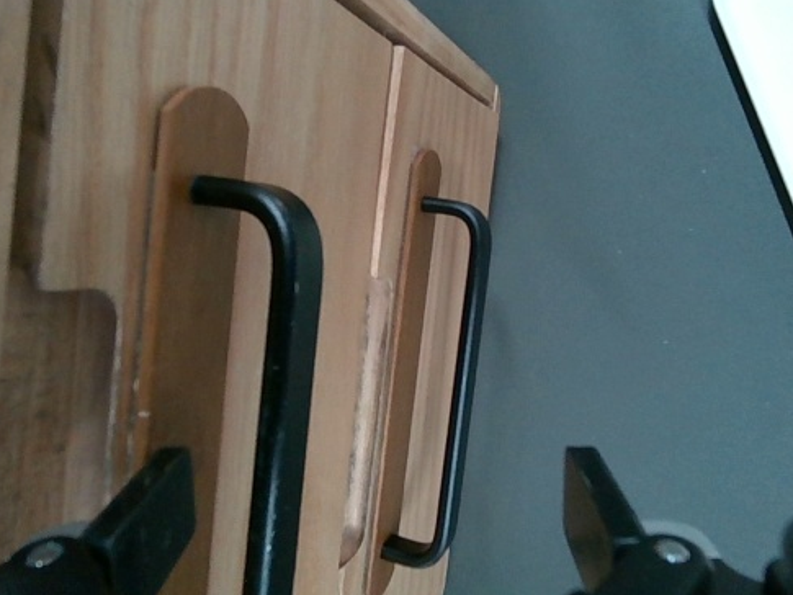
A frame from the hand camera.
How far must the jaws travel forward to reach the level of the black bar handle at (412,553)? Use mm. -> 123 mm
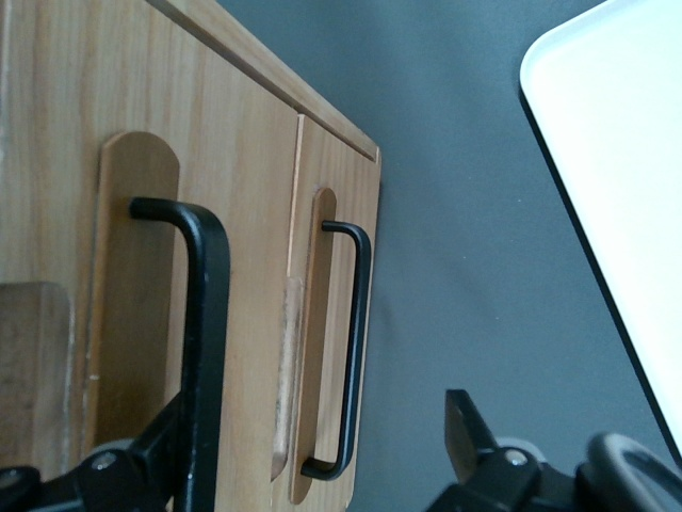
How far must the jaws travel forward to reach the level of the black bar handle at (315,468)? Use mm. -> 104 mm
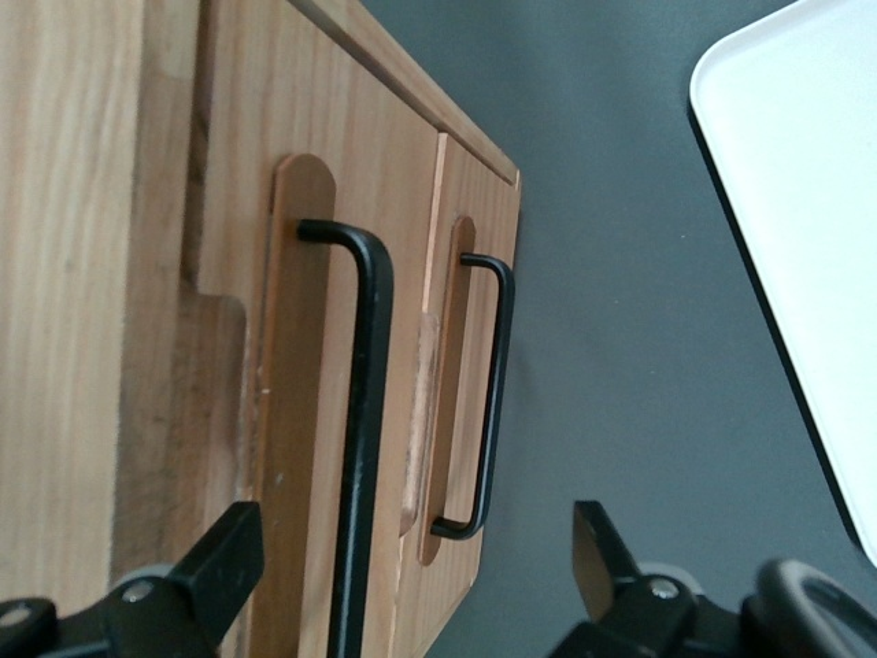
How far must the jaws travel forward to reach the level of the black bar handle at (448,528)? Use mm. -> 151 mm
